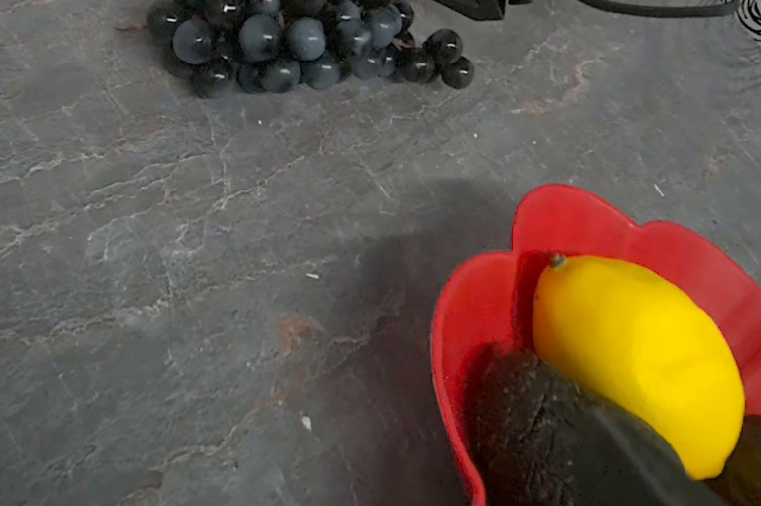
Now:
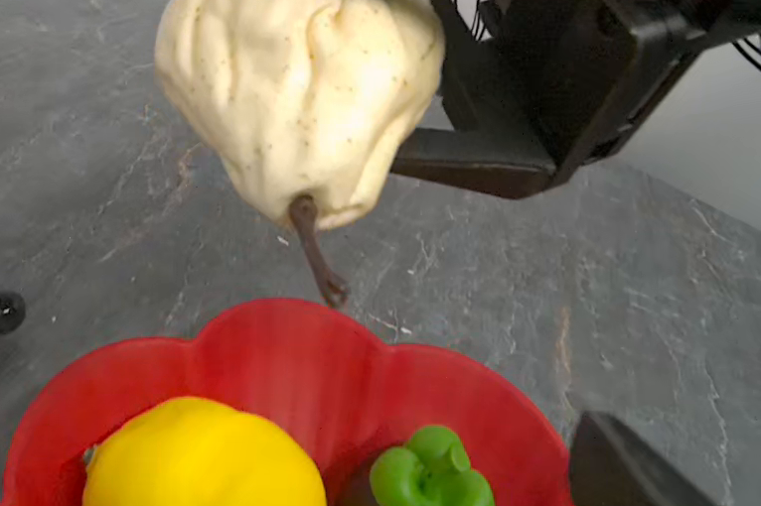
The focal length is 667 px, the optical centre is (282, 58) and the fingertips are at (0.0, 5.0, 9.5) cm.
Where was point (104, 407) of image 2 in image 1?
[571, 233]
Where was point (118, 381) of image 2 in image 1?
[582, 221]
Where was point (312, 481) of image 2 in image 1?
[740, 396]
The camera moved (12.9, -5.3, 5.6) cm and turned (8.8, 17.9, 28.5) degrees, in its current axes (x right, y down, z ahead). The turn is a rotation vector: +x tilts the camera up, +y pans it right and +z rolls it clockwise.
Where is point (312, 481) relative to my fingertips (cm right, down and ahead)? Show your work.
Match in image 1: (740, 396)
Lens distortion: small
Without the rotation = (740, 396) rotated by (-8.8, -17.9, -28.5) degrees = (614, 267)
Shift in x = 614 − 312 = 302 px
Pixels from centre = 614 − 282 = 332 px
Depth = (focal length × move right − pixels from centre × move ahead) / shift = (667 × 12.9 − 332 × 5.6) / 302 = (8604.3 − 1859.2) / 302 = 6745.1 / 302 = 22.3 cm
Right of the camera ≈ 1.0 cm
Down from the camera ≈ 13.3 cm
From the fingertips = (right, down, depth) − fingertips = (1.0, 13.3, 22.3) − (0.0, 5.0, 9.5) = (1.0, 8.3, 12.8) cm
Between the fingers? no
